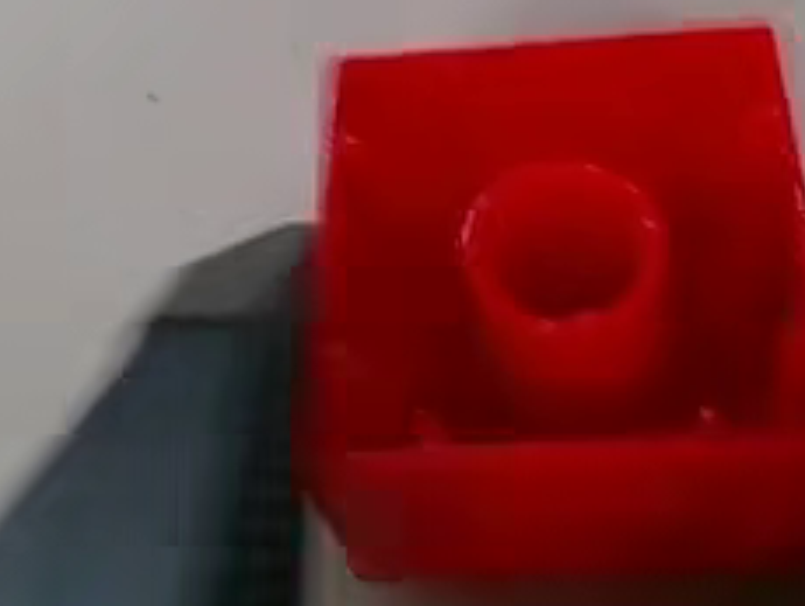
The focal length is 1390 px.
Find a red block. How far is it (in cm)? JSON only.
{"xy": [572, 345], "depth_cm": 8.4}
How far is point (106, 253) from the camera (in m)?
0.118
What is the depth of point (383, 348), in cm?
9.3
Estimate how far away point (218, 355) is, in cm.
7.3
